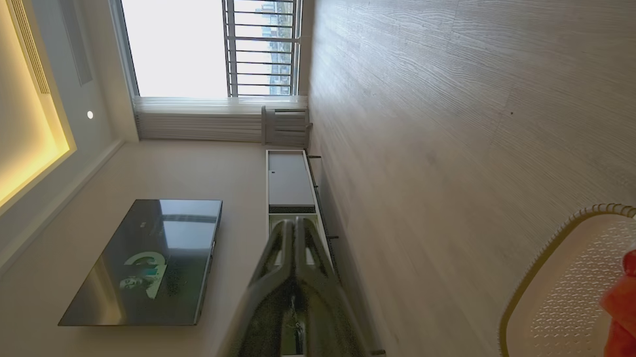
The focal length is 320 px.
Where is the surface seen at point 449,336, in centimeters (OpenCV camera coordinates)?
(37.0, 44.7, 94.3)

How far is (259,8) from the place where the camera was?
353.7cm

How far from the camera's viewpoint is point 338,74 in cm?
224.8

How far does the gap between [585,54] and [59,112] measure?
3.584 m

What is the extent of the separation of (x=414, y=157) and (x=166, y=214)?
2.014 meters

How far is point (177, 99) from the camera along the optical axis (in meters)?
3.865

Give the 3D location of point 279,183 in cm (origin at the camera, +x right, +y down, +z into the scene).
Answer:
(-28.7, 3.7, 237.8)

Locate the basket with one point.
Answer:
(555, 248)

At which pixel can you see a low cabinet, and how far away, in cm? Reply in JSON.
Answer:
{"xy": [289, 179], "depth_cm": 244.2}

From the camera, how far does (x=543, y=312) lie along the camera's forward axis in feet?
1.445

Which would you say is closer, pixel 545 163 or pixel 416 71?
pixel 545 163

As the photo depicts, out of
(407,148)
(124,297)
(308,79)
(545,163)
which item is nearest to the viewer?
(545,163)

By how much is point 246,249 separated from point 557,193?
1984 millimetres

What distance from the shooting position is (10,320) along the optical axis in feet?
5.584

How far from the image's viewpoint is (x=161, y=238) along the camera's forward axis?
7.238 ft

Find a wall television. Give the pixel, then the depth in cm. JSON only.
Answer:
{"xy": [149, 261], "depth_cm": 200.3}

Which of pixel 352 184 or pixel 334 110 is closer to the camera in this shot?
pixel 352 184

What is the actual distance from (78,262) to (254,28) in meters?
2.921

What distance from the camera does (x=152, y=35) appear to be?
357.7 cm

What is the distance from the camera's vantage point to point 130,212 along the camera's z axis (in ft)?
8.003
